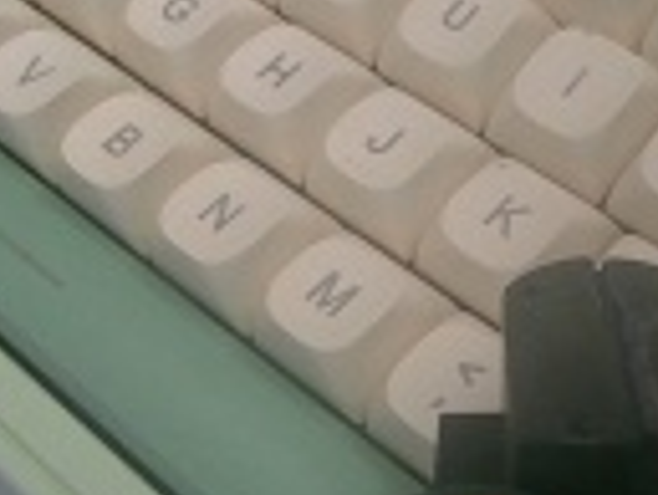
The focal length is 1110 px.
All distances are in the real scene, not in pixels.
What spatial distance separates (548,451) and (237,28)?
9.0cm

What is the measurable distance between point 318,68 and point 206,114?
1.7 centimetres

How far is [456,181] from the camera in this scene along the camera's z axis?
13.0cm

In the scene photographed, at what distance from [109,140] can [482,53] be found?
0.05 meters

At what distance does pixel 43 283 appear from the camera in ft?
0.46

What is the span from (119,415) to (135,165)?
0.106 feet

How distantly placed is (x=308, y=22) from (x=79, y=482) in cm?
6.7

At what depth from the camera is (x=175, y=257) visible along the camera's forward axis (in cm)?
13.6

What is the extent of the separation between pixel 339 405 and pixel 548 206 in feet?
0.11

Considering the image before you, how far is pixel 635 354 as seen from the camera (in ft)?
0.28

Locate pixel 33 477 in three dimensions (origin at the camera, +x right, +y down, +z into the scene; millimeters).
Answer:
(-34, 27, 134)

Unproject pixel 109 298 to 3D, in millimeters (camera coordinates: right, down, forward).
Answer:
(-25, 6, 136)

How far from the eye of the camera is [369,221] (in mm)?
134

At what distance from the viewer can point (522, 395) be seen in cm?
8.3

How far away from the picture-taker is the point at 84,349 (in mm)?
133

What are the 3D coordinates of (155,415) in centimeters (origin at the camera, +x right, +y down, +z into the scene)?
(-1.9, 1.9, 12.6)

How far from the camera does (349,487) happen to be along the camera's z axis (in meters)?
0.12

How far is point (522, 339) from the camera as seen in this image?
0.295ft
